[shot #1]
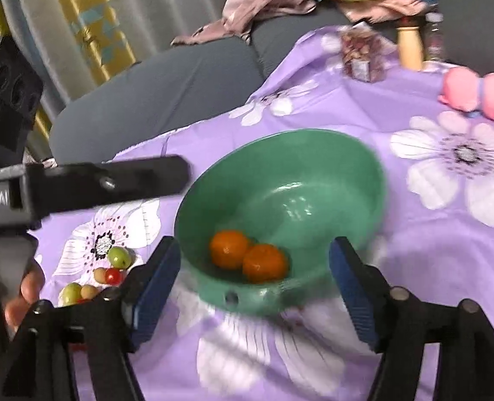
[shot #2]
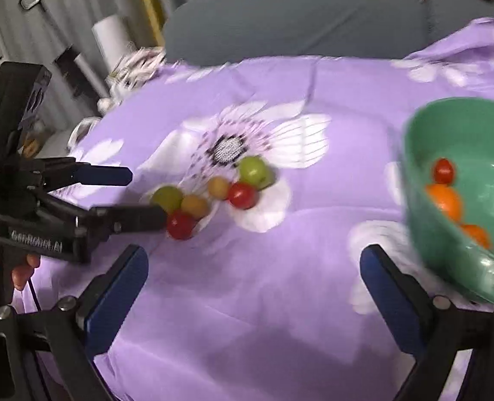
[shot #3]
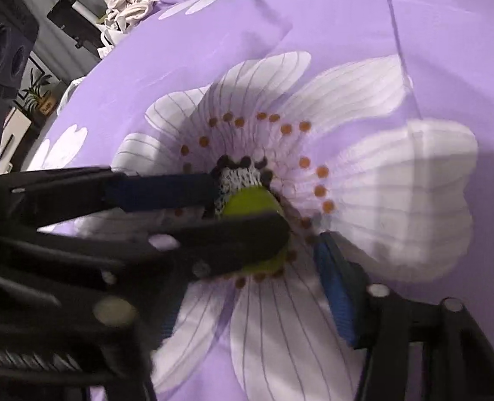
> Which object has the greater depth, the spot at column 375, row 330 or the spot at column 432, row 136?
The spot at column 432, row 136.
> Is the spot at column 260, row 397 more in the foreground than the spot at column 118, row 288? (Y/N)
N.
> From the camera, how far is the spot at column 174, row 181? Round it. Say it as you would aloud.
Thirteen centimetres.
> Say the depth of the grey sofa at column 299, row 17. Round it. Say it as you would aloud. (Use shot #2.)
Fifty-three centimetres.
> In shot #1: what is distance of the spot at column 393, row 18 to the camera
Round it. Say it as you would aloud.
Fifty centimetres.
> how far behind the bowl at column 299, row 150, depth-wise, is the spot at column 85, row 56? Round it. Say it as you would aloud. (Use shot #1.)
Sixty-one centimetres.
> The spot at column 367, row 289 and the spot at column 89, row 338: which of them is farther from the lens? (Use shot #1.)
The spot at column 367, row 289.
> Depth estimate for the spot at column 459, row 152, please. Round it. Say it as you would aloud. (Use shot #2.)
Twenty-one centimetres.
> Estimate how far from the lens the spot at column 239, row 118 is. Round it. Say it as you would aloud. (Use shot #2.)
Thirty-four centimetres.
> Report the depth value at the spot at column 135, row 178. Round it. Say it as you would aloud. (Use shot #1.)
Ten centimetres.
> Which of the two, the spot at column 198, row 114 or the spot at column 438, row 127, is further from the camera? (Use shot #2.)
The spot at column 198, row 114.
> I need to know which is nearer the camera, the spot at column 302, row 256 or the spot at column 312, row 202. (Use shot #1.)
The spot at column 302, row 256.
